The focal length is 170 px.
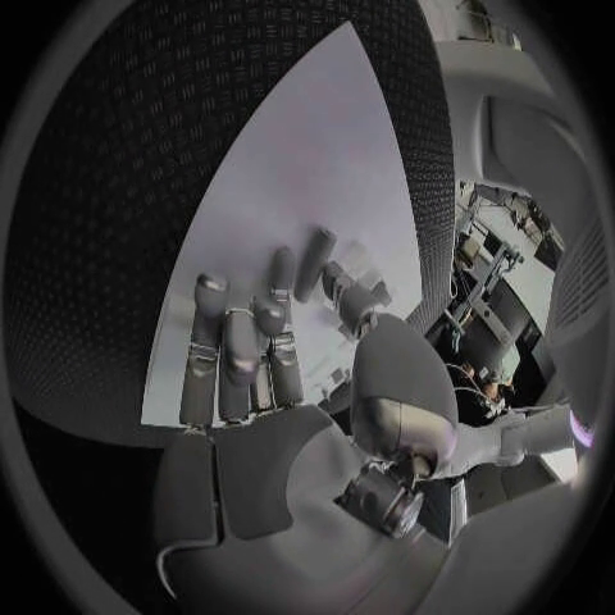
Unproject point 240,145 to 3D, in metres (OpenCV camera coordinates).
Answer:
(-0.032, -0.066, 0.070)

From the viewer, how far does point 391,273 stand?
0.649ft

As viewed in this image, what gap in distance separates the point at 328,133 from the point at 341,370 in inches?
11.44

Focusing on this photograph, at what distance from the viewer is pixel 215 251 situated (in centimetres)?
9.8

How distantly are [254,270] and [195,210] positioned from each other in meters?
0.052

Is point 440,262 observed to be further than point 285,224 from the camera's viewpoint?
Yes

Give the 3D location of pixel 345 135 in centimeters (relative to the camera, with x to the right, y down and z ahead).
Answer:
(2.7, -8.6, 8.6)

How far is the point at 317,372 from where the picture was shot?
27.6 centimetres

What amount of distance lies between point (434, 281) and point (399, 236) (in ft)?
0.754

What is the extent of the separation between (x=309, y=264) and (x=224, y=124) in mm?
93

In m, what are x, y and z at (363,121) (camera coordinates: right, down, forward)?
(0.039, -0.096, 0.083)

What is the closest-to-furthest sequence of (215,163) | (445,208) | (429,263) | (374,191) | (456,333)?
(215,163) < (374,191) < (445,208) < (429,263) < (456,333)

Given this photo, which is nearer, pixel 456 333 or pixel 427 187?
pixel 427 187

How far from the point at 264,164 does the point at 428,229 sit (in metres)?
0.220

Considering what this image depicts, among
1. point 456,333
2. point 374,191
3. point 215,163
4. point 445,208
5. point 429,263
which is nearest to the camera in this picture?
point 215,163

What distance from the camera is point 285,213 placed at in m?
0.103

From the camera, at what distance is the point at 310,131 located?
0.257ft

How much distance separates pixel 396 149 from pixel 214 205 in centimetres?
13.6

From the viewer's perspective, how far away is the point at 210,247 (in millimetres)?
95

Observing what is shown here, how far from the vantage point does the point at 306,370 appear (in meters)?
0.255

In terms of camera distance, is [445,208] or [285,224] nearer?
[285,224]

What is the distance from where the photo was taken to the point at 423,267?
0.791 feet

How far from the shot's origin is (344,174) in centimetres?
10.2
